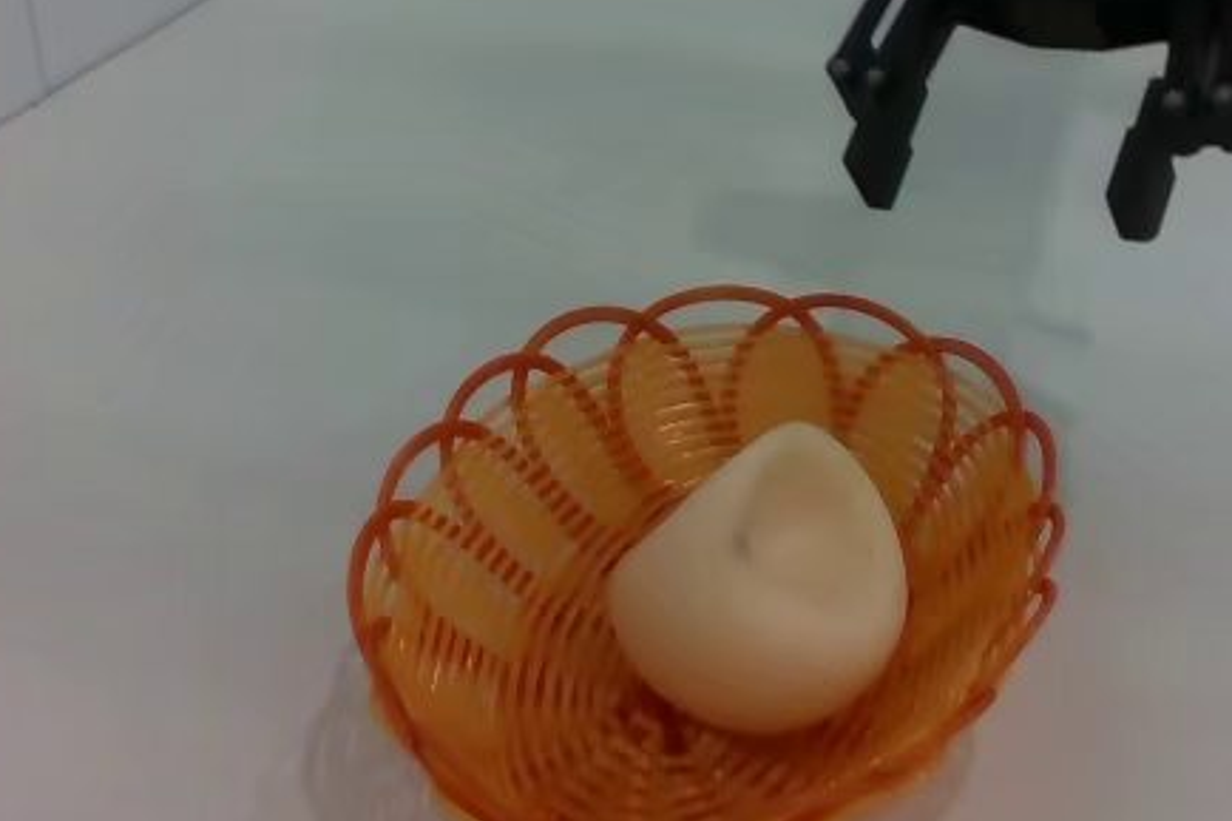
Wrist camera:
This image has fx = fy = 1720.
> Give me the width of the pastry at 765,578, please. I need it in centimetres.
6.2 centimetres.
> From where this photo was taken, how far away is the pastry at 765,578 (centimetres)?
34.4 centimetres.
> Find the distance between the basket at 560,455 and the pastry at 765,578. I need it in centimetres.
7.5 centimetres.
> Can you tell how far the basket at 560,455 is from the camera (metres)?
0.403 metres.
